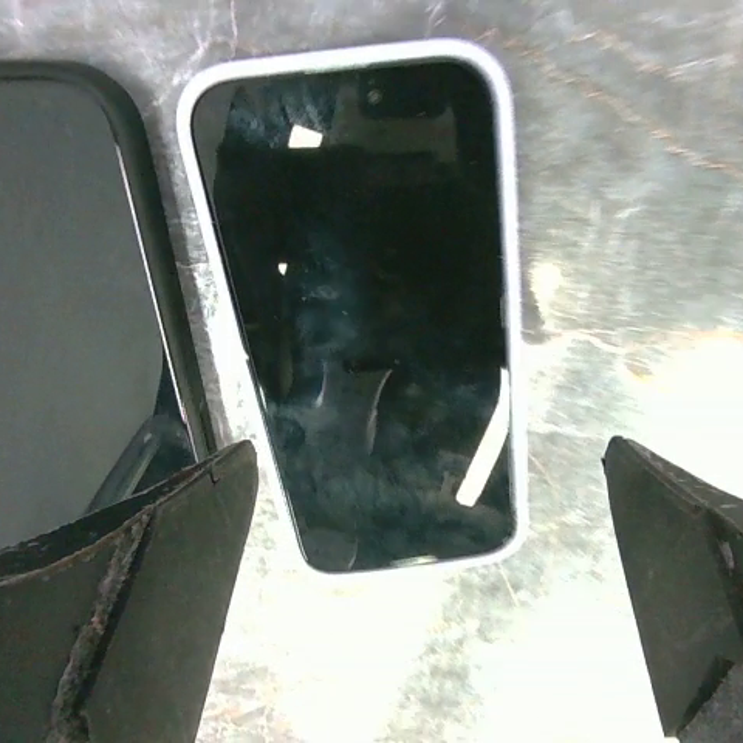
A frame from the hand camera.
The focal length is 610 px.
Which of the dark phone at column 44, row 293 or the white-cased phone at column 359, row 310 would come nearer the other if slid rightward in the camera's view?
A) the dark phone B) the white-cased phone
A)
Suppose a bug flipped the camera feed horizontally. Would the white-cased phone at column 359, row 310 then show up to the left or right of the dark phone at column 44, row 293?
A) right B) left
B)
